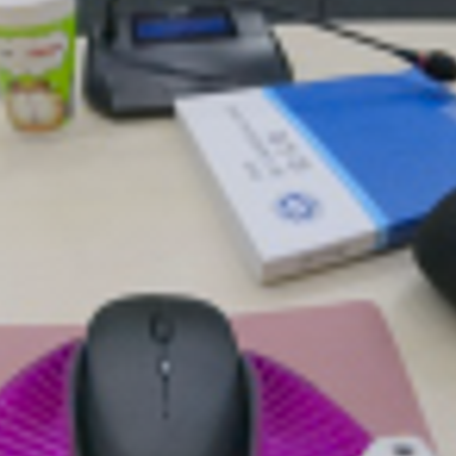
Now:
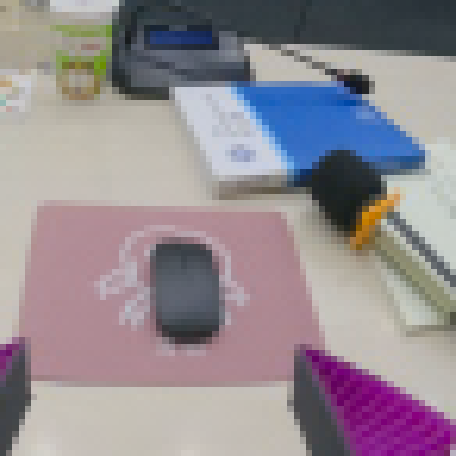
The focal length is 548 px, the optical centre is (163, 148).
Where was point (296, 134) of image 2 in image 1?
[374, 159]
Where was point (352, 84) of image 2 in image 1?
[435, 70]
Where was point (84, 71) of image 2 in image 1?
[38, 92]
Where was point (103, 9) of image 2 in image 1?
out of view
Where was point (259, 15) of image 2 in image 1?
out of view
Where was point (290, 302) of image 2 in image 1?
out of view
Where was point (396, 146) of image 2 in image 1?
out of view
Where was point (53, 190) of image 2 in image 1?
out of view
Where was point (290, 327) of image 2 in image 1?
out of view
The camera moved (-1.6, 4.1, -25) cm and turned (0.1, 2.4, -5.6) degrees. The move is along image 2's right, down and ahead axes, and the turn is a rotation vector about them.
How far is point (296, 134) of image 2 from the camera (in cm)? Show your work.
In image 1: (374, 159)
Lens distortion: too large to triangulate
Depth by eye ≈ 66.9 cm
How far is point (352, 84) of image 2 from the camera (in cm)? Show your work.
In image 1: (435, 70)
Lens distortion: too large to triangulate
Depth by eye ≈ 75.0 cm
